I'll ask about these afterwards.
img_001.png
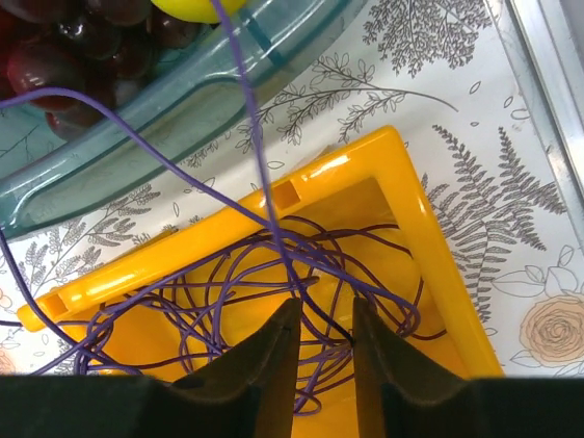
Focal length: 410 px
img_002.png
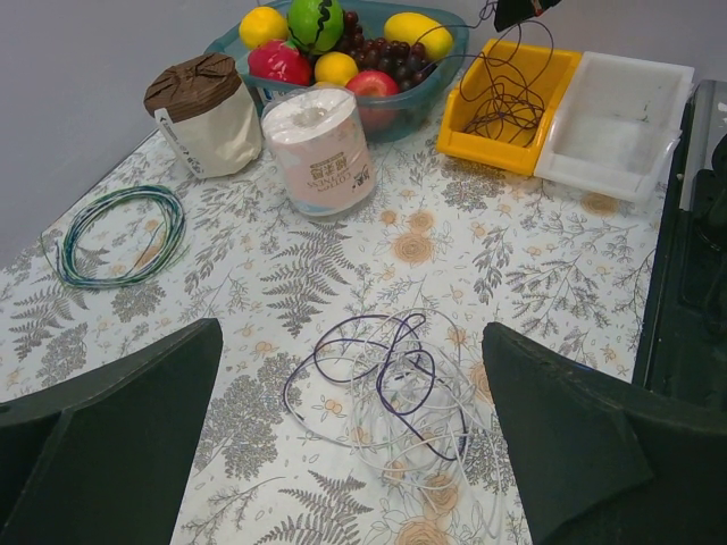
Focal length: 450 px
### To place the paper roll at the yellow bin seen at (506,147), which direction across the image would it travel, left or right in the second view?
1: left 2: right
2

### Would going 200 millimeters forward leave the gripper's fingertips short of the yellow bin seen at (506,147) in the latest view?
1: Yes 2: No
1

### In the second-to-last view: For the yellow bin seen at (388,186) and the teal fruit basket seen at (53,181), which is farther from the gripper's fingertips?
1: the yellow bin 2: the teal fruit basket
2

